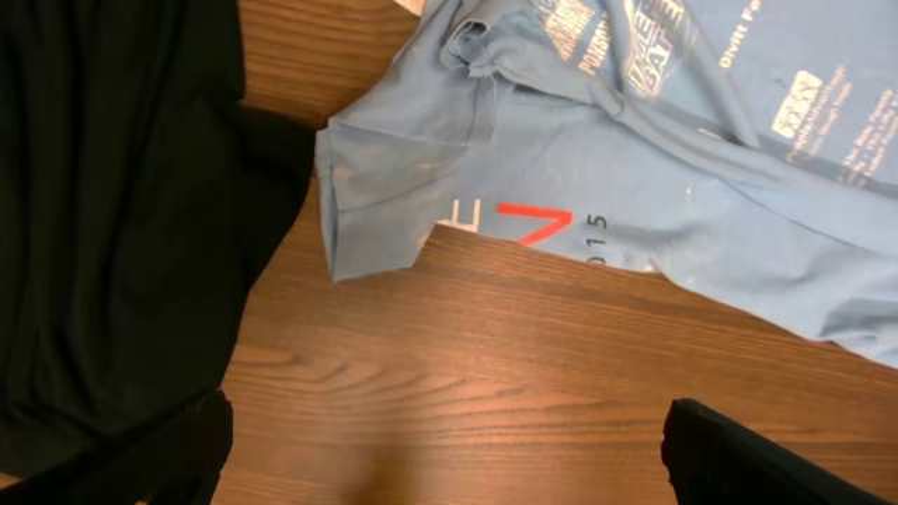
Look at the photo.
To grab the fabric located at (643,135), do I steer left or right?
=> right
To grab the black garment located at (155,174), do I steer left or right?
=> left
For this image, determine the depth of the fabric located at (643,135).
=> about 0.309 metres
